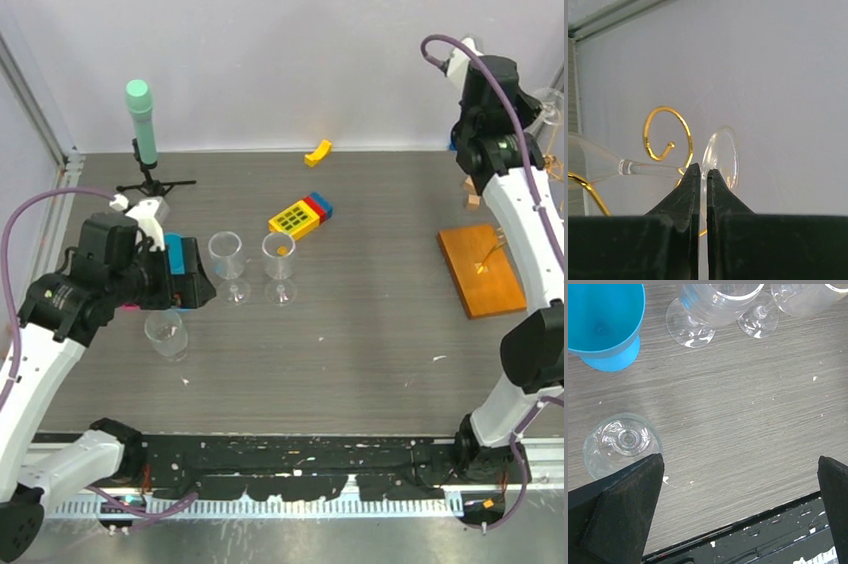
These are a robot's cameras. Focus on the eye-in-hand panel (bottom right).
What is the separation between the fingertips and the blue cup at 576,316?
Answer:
That's about 22.3 cm.
